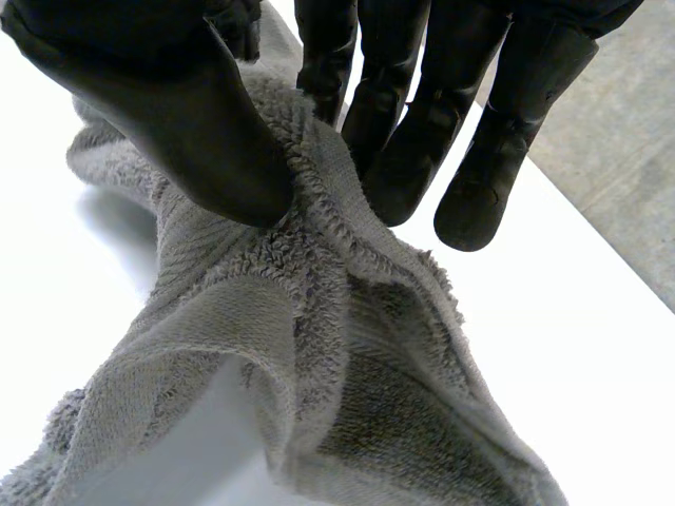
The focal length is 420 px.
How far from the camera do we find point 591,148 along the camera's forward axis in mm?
652

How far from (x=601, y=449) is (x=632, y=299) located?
25.6cm

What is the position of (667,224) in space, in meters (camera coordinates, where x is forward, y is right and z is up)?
(0.579, 0.469, 0.036)

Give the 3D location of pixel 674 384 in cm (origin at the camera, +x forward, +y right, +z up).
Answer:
(45.4, 37.6, -14.9)

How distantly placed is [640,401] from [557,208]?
31.1cm

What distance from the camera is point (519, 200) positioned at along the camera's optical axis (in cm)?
60.3

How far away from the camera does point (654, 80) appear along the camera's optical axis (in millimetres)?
582

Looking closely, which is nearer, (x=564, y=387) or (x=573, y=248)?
(x=564, y=387)

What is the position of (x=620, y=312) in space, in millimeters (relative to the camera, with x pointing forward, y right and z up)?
(514, 359, -79)

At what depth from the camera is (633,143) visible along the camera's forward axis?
0.606 meters

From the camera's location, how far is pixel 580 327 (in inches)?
18.26

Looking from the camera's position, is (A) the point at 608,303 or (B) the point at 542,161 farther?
(B) the point at 542,161

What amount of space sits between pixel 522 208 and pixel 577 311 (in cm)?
17.3

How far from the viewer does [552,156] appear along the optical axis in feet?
2.305

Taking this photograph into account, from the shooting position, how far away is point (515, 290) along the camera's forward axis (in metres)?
0.460

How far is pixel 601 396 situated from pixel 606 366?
44mm

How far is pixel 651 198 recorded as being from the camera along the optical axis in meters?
0.592

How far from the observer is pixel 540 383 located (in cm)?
39.7

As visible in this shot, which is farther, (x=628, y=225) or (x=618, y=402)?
(x=628, y=225)

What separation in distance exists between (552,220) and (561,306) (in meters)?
0.178

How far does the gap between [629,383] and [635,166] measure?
13.54 inches
